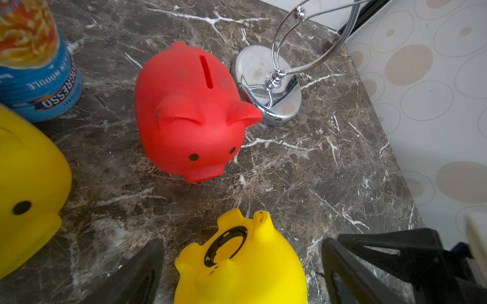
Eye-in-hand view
1. How far do the arm's fingertips sit from the red pig @ x=189, y=110? (Unit: inches) Leave out the unit.
3.4
2. Distance and direction, both horizontal and vertical, from the gripper's aim to the tipped-over yellow pig @ x=245, y=278? (Unit: inches)
right 0.1; down 1.5
